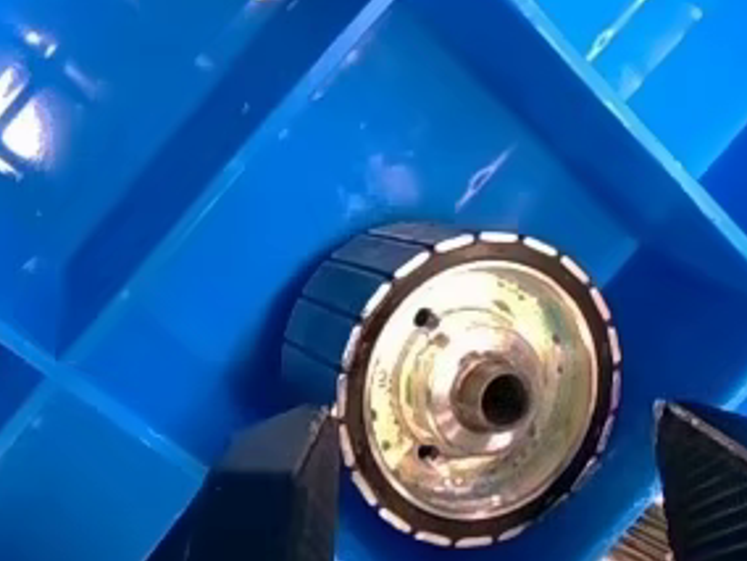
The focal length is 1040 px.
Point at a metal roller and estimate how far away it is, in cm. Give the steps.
Location: (458, 351)
Opposite edges: (373, 232), (554, 504)
Span in the image = √((554 - 373)² + (504 - 232)²) = 327 px
Actual span ≈ 4.0 cm
Depth = focal length × actual span / span in the image = 1040 × 4.0 / 327 = 12.7 cm
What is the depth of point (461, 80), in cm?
13.5
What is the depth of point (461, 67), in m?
0.13
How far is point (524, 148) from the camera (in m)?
0.14
